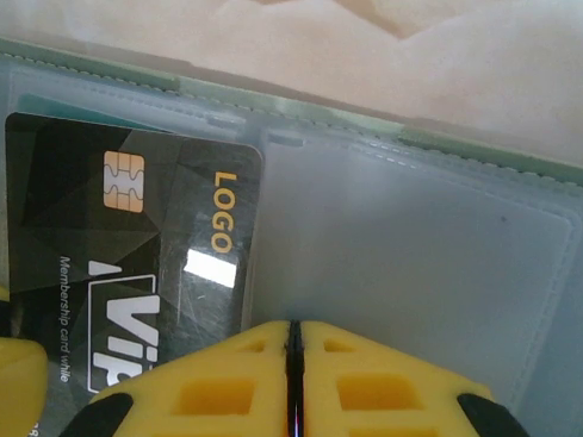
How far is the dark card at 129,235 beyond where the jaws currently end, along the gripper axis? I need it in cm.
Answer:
0.8 cm
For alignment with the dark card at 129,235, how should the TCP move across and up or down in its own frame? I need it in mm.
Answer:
left: 33 mm, up: 21 mm
